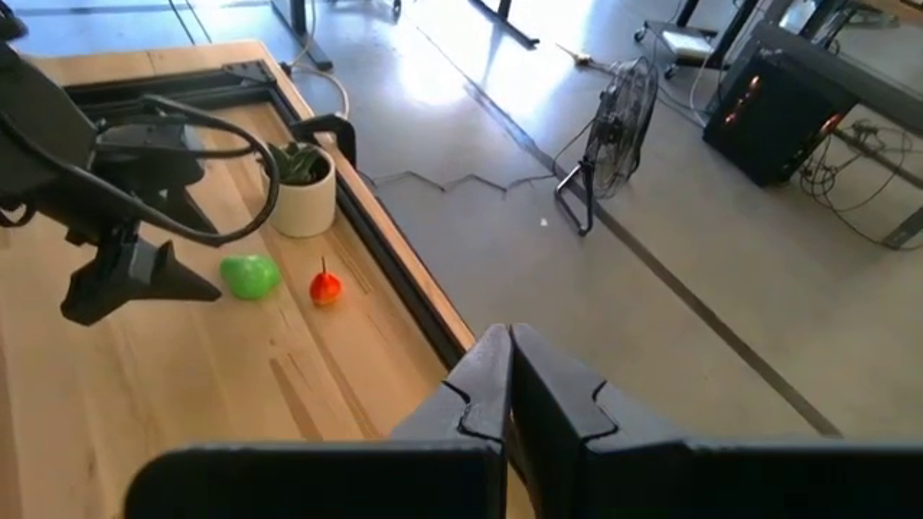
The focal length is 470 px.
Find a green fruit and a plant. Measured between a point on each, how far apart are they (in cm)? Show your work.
Green fruit: at (251, 274), depth ~ 45.8 cm
Plant: at (303, 165), depth ~ 49.0 cm
Gap across the image ~ 12.1 cm
Depth gap = 49.0 - 45.8 = 3.2 cm
Total distance = sqrt(gap across the image**2 + depth gap**2) = sqrt(12.1**2 + 3.2**2) = 12.5 cm
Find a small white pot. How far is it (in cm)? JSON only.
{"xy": [306, 206], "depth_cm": 49.3}
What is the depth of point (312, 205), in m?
0.495
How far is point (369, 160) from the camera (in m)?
1.995
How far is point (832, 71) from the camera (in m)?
2.264
